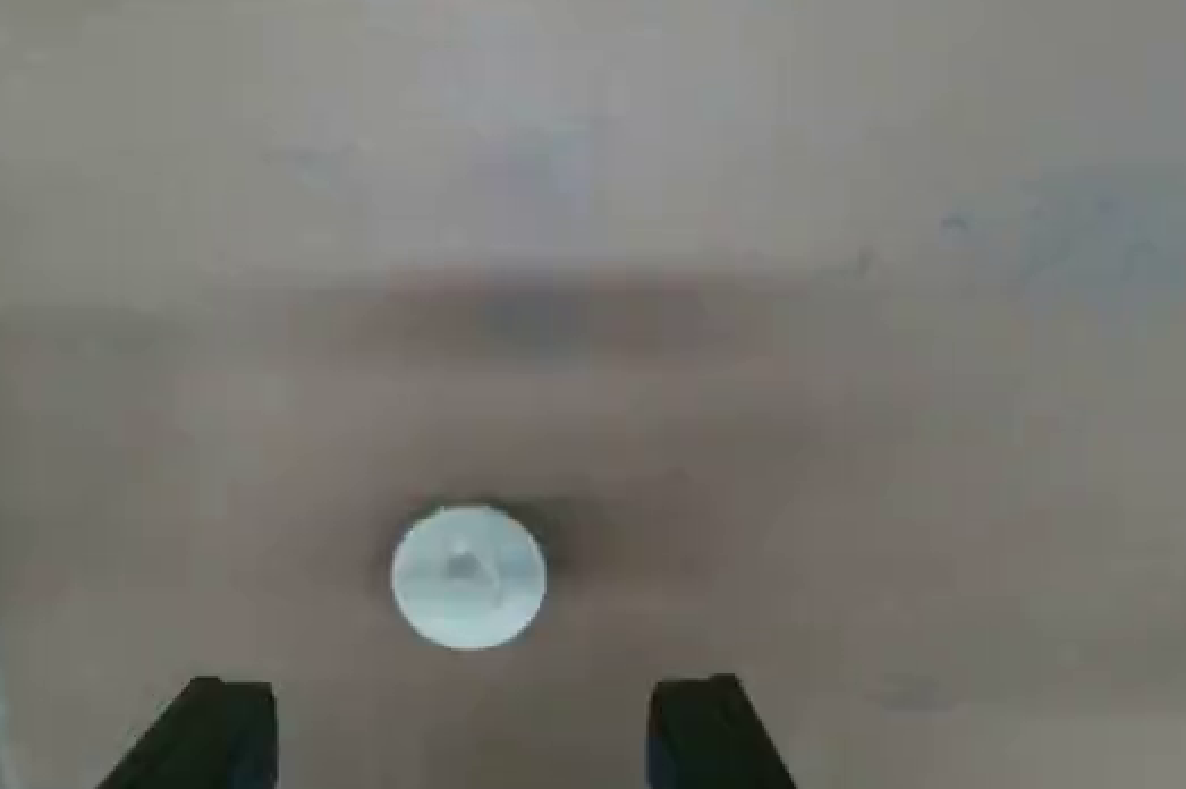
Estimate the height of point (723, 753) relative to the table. 0.224 metres
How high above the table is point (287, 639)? 0.000 metres
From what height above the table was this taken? 0.322 metres
